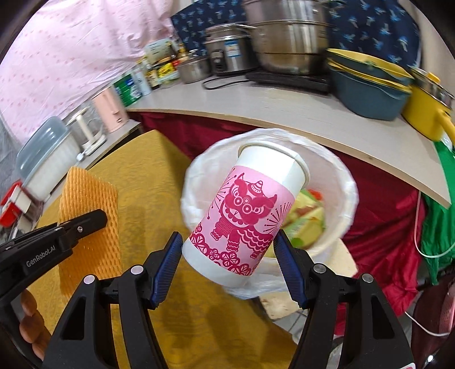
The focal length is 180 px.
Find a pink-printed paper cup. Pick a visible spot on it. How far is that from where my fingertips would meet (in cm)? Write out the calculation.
Where the fingertips would meet: at (230, 239), depth ~ 12.9 cm
Pink-printed paper cup: at (226, 246), depth ~ 9.0 cm
Forward = object depth - fingertip depth = 9.0 - 12.9 = -3.9 cm
Right of the fingertips ~ -0.2 cm
Down from the fingertips ~ -0.7 cm
Distance = sqrt(forward**2 + right**2 + down**2) = sqrt((-3.9)**2 + (-0.2)**2 + (-0.7)**2) = 4.0 cm
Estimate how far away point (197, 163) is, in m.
0.30
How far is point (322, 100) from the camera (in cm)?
37.2
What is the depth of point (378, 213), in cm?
39.2
